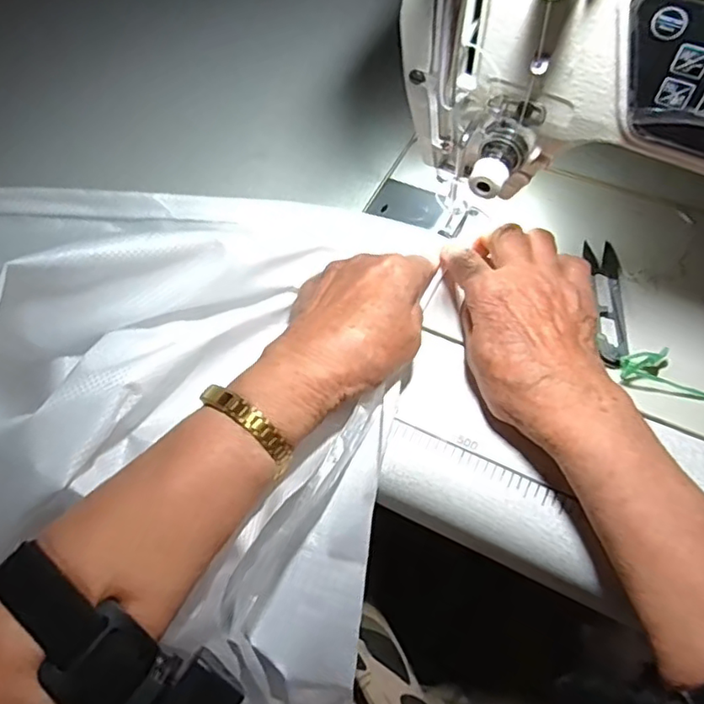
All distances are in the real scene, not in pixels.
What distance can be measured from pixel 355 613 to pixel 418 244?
23.7cm

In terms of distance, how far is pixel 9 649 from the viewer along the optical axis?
8.44 inches

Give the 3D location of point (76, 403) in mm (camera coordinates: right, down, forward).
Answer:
(-139, 26, 297)

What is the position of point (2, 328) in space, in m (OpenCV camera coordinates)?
(-0.192, -0.013, 0.324)

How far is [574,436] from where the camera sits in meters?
0.29

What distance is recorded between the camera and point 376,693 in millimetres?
401

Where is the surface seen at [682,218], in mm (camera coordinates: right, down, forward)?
(236, -95, 423)

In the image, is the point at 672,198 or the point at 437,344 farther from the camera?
the point at 672,198

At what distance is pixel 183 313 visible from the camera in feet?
1.15

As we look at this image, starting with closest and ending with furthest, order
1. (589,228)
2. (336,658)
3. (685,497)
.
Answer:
(685,497) → (336,658) → (589,228)

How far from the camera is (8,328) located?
0.33 metres

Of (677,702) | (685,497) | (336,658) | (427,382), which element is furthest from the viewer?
(427,382)

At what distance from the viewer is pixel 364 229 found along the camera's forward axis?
1.339 feet

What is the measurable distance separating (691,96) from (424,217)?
0.712 ft

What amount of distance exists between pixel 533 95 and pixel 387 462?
0.677 feet

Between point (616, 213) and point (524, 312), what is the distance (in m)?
0.16

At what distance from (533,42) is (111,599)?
29.0 centimetres

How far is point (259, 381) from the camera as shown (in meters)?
0.29

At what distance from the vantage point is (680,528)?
10.31 inches

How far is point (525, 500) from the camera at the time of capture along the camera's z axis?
32.8cm

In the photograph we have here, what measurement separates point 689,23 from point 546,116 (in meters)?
0.07

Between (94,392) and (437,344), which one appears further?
(437,344)

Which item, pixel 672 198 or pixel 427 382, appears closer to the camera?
pixel 427 382
